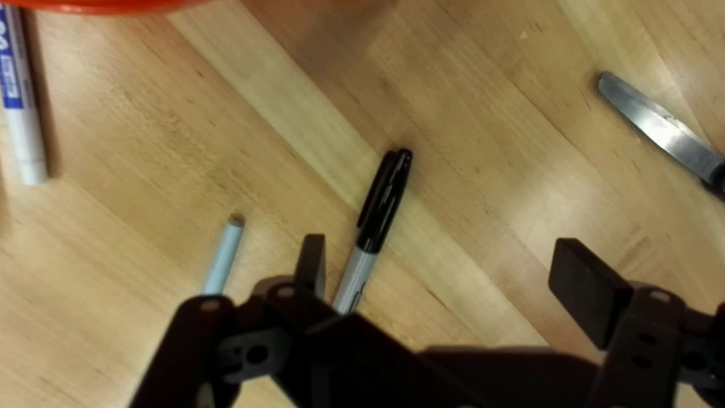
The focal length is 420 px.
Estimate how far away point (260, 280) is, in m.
0.201
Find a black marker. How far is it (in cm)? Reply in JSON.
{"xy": [385, 204], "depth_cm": 19.0}
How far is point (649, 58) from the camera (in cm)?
20.0
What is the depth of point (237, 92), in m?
0.179
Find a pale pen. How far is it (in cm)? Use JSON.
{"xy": [224, 257], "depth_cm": 18.8}
